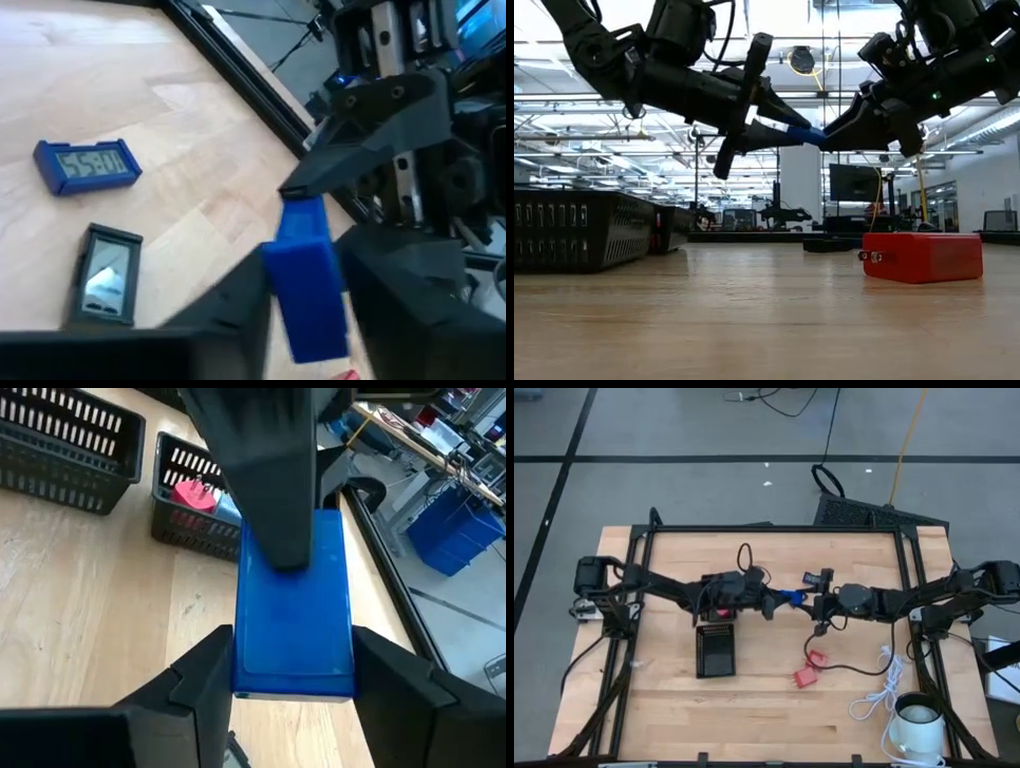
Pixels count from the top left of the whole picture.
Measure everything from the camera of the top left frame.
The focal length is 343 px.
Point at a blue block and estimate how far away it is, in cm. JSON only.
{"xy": [305, 280], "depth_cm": 8.5}
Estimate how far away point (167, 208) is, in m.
0.281
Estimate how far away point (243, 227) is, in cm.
33.2
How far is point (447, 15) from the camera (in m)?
0.147
